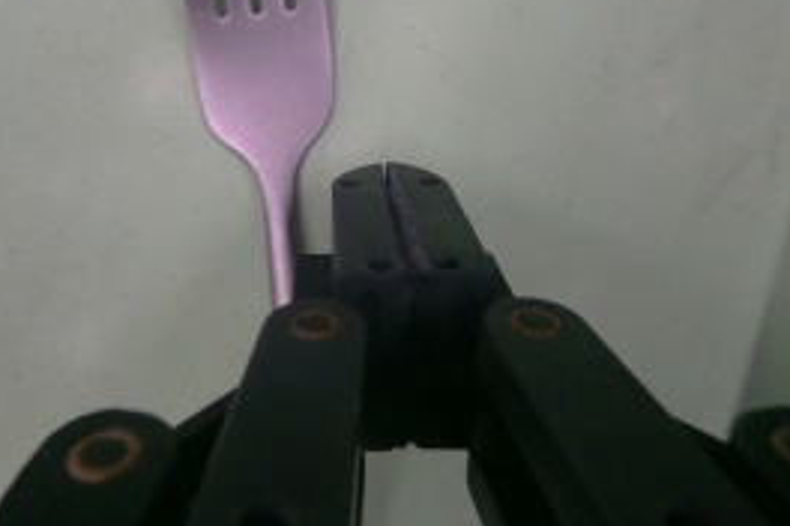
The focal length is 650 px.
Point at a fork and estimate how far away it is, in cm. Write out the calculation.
Pixel: (258, 31)
Edge pixels: (195, 64), (332, 46)
Size in pixels = sqrt((332 - 195)^2 + (64 - 46)^2) = 138 px
True size ≈ 2.4 cm
Depth = focal length * true size / size in pixels = 650 * 2.4 / 138 = 11.3 cm
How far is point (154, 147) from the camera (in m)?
0.111
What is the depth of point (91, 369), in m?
0.109
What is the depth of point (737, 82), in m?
0.114
